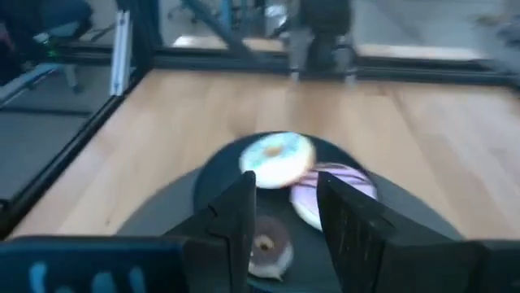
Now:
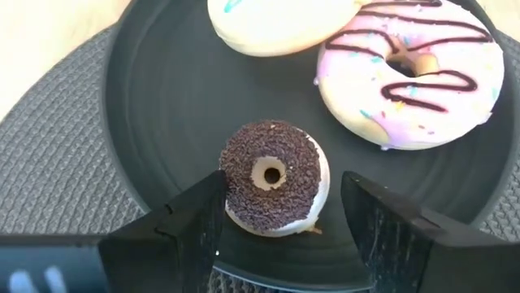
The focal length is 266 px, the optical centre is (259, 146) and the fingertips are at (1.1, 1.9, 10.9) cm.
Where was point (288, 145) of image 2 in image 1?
[274, 226]
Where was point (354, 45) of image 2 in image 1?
[310, 184]
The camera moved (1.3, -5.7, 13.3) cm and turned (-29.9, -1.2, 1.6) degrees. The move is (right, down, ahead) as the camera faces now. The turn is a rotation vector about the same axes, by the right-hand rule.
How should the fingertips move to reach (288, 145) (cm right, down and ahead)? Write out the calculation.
Match in image 1: (274, 226)
Lens distortion: small
Without the rotation = (274, 226) rotated by (29.9, 1.2, -1.6) degrees = (280, 83)
Shift in y = 83 − 145 = -62 px
Pixels from centre = 83 − 146 = -63 px
Depth = (focal length × move down − pixels from centre × move ahead) / shift = (266 × (-5.7) − (-63) × 13.3) / (-62) = (-1516.2 − (-837.9)) / (-62) = -678.3 / (-62) = 10.9 cm
Right of the camera = (x − centre x) × depth / focal length = (288 − 259) × 10.9 / 266 = 1.2 cm
Down from the camera = (y − centre y) × depth / focal length = (145 − 146) × 10.9 / 266 = 0.0 cm
Offset = (right, down, depth) − fingertips = (1.2, 0.0, 10.9) − (1.1, 1.9, 10.9) = (0.1, -1.9, 0.0) cm
Would the fingertips close on that exact spot? maybe
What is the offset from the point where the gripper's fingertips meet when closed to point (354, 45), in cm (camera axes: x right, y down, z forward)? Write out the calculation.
Match in image 1: (310, 184)
Lens distortion: small
Without the rotation = (310, 184) rotated by (29.9, 1.2, -1.6) degrees = (319, 38)
Shift in x = 319 − 354 = -35 px
Pixels from centre = 319 − 259 = 60 px
Depth = (focal length × move right − pixels from centre × move ahead) / shift = (266 × 1.3 − 60 × 13.3) / (-35) = (345.8 − 798) / (-35) = -452.2 / (-35) = 12.9 cm
Right of the camera = (x − centre x) × depth / focal length = (354 − 259) × 12.9 / 266 = 4.6 cm
Down from the camera = (y − centre y) × depth / focal length = (45 − 146) × 12.9 / 266 = -4.9 cm
Offset = (right, down, depth) − fingertips = (4.6, -4.9, 12.9) − (1.1, 1.9, 10.9) = (3.5, -6.8, 2.0) cm
Would the fingertips close on that exact spot? no
